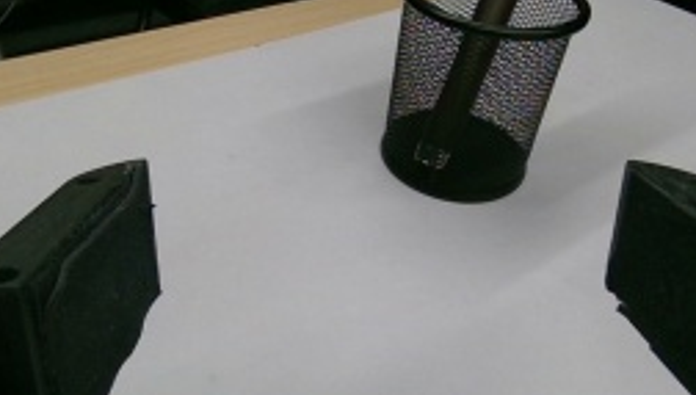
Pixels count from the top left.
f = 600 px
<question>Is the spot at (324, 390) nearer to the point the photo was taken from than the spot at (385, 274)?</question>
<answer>yes</answer>
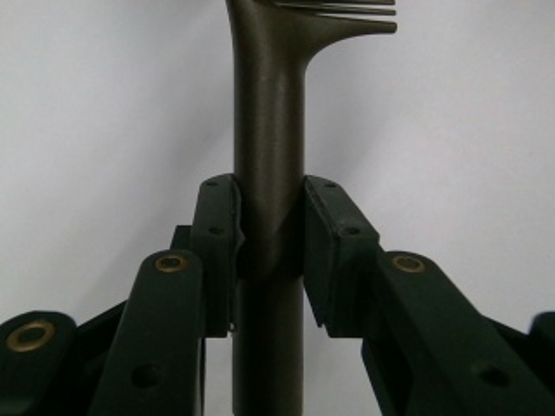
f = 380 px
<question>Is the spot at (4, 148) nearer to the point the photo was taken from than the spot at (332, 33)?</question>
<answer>no</answer>
